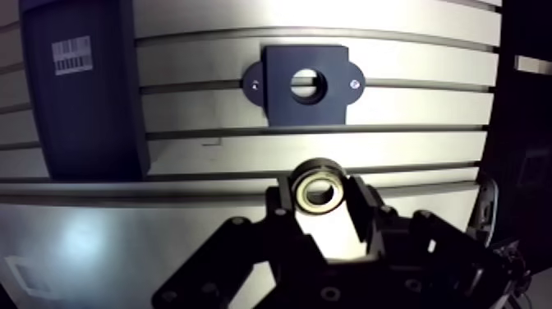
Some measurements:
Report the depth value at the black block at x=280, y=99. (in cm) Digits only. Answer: 28.3
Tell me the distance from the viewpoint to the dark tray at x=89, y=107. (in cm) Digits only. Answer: 29.7
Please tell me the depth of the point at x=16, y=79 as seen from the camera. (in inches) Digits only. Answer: 11.1
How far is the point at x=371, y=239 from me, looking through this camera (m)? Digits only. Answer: 0.132
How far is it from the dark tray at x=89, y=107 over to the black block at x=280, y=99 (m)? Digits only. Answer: 0.202
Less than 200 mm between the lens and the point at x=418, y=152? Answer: no
